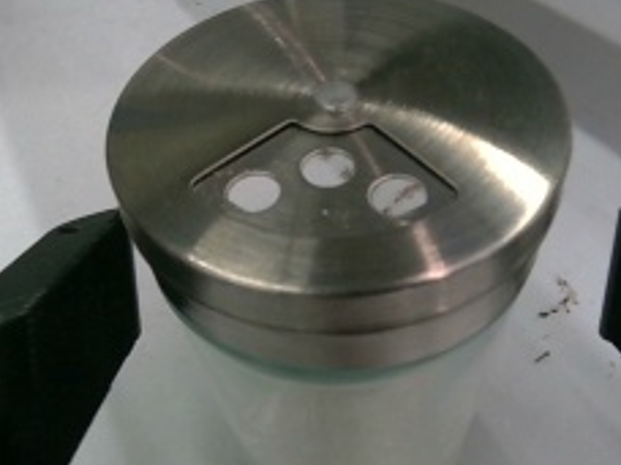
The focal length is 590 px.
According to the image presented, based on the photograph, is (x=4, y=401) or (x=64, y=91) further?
(x=64, y=91)

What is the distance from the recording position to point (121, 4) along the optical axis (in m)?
0.280

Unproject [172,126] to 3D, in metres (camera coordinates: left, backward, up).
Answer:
(0.012, -0.053, 0.010)

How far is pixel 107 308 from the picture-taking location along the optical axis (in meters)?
0.085

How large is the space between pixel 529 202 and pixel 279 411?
3.9cm

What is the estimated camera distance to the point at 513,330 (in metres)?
0.156

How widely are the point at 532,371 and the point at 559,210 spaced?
5.6cm

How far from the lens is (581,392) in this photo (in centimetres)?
14.4

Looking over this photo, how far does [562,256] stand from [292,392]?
0.128 metres

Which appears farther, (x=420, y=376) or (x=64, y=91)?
(x=64, y=91)

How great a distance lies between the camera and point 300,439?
7.8 cm

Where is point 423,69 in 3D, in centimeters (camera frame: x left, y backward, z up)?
(-1.3, -6.6, 1.8)

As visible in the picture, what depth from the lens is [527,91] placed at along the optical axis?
6.2cm

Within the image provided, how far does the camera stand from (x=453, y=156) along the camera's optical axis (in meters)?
0.057

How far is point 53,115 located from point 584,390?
0.205 meters

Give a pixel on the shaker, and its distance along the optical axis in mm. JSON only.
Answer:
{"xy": [339, 276], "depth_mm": 50}

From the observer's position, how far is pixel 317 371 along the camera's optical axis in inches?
2.35
